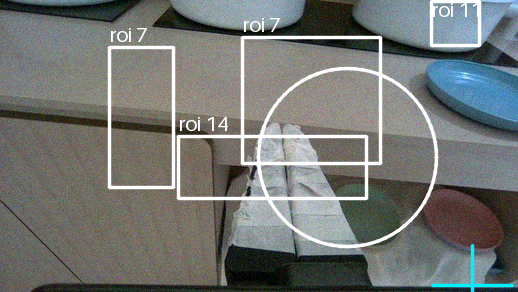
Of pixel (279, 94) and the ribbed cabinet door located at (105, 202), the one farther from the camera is the ribbed cabinet door located at (105, 202).
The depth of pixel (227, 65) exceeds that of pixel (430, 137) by 8.9 cm.
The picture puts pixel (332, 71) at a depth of 48.2 cm.
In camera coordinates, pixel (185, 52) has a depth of 47.6 cm.
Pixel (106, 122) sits 37.0 cm from the camera.
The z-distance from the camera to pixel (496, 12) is 54.8 cm.
